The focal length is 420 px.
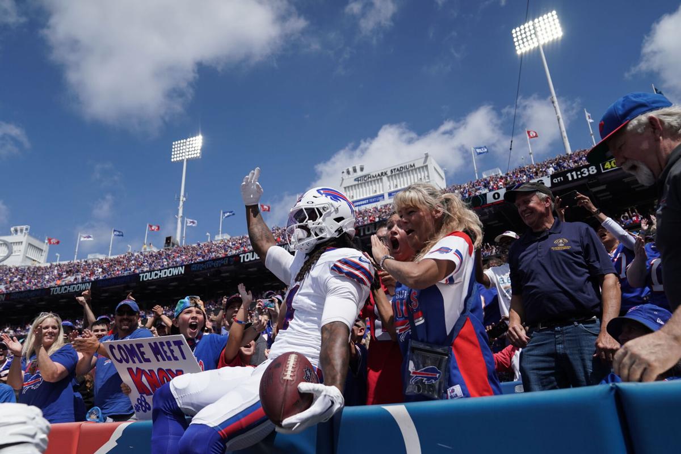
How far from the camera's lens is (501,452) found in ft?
4.35

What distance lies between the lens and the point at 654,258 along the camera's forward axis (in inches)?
141

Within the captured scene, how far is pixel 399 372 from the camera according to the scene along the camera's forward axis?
2.47 meters

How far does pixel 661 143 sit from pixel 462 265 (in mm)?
973

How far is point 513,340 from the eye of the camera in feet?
10.1

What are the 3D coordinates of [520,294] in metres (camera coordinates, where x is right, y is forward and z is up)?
(1.44, 3.34, -0.54)

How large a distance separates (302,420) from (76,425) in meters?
2.07

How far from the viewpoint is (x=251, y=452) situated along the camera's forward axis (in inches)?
73.7

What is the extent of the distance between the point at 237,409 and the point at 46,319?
424cm

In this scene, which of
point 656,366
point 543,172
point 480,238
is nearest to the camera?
point 656,366

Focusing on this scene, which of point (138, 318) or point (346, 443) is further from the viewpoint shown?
point (138, 318)

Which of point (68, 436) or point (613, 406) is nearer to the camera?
point (613, 406)

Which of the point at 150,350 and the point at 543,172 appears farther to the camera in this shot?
the point at 543,172

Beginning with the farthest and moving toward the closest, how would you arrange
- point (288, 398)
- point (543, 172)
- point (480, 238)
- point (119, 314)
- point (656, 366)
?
point (543, 172), point (119, 314), point (480, 238), point (288, 398), point (656, 366)

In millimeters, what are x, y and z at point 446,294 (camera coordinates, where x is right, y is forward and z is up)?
(535, 2102, -338)

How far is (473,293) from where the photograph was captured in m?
2.23

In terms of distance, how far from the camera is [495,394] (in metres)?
2.07

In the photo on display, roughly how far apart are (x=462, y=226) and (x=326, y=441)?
4.62 feet

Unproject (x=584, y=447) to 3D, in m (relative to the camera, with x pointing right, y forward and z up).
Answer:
(0.70, 1.21, -0.64)

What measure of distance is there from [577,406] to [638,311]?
1869mm

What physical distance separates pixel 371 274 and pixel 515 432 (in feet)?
3.06

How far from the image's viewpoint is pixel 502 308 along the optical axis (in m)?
3.99

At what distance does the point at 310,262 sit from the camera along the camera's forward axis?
7.55ft
